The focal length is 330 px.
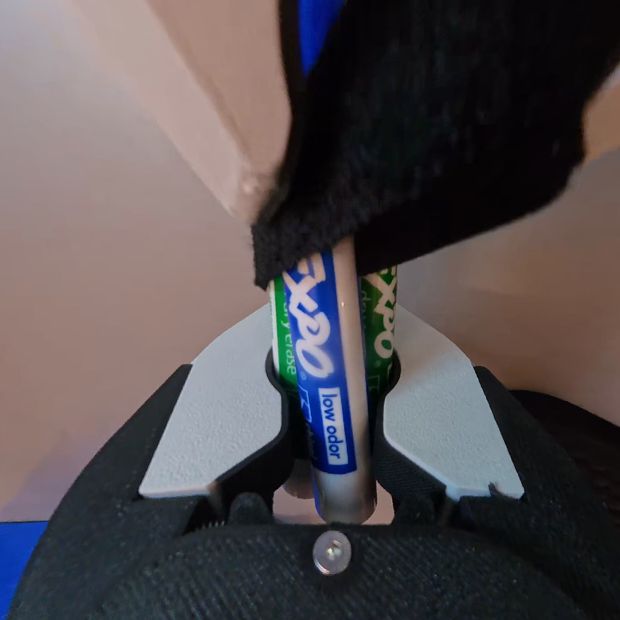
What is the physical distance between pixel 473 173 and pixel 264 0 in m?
0.03

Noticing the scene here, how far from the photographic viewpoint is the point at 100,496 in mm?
62

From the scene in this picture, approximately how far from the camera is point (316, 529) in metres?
0.05

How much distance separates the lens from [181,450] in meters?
0.07

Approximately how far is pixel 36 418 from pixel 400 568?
288 mm

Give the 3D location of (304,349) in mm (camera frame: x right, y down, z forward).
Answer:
(-1, 9, 72)

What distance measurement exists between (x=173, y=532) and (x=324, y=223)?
5.7cm

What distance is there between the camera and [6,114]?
15.6cm

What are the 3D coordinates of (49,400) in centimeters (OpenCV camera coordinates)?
(-17.5, 6.2, 23.4)

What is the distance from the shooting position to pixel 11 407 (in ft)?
0.79

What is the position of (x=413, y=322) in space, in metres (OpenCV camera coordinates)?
(0.036, 0.004, 0.110)

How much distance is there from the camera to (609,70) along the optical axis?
0.03 meters

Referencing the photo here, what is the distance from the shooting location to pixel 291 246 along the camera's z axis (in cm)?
5.9

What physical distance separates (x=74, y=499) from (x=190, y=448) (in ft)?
0.07

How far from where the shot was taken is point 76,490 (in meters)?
0.06

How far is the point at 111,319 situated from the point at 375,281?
17.6cm

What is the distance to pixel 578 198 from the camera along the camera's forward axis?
0.14 metres

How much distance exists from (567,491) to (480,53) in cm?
7.2
